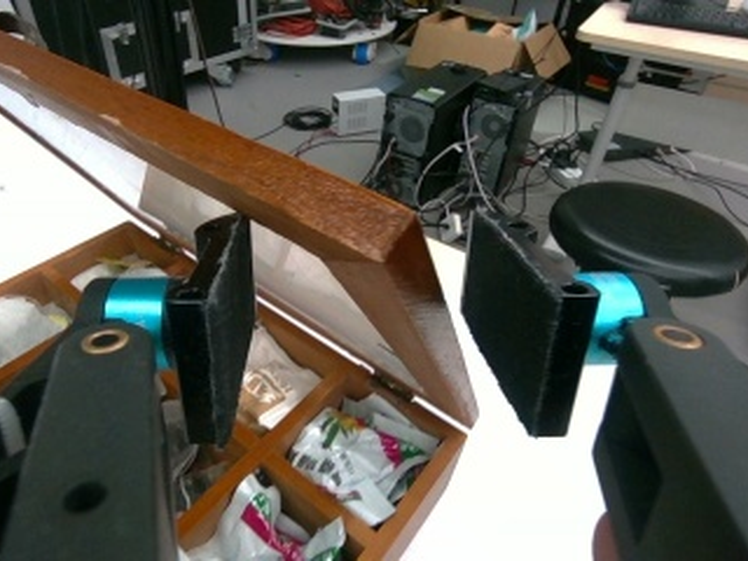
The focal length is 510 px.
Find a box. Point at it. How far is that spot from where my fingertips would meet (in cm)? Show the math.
Where the fingertips would meet: pixel (360, 309), depth ~ 11.2 cm
Box: pixel (463, 36), depth ~ 222.2 cm
Forward = object depth - fingertip depth = 222.2 - 11.2 = 211.0 cm
Right of the fingertips ~ 62.4 cm
Down from the fingertips ~ -107.6 cm
Total distance = sqrt(forward**2 + right**2 + down**2) = sqrt(211.0**2 + 62.4**2 + (-107.6)**2) = 244.9 cm
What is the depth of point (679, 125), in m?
1.392
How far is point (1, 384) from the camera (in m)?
0.246
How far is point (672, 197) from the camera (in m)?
0.928
